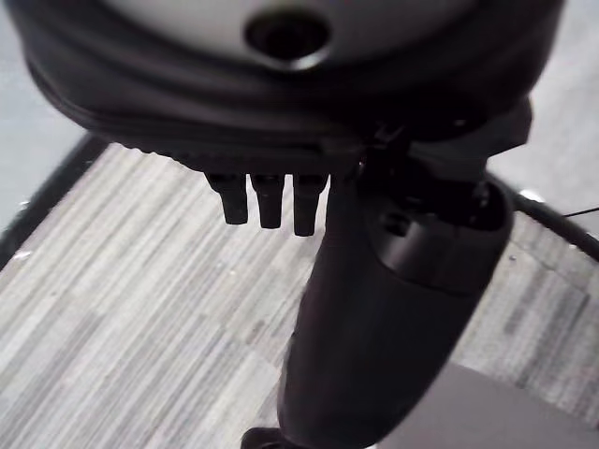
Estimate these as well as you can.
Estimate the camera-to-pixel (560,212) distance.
59.8 cm
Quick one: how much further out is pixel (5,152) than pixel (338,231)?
42.8 cm
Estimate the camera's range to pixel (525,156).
52.7 cm
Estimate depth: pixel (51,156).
59.2 cm
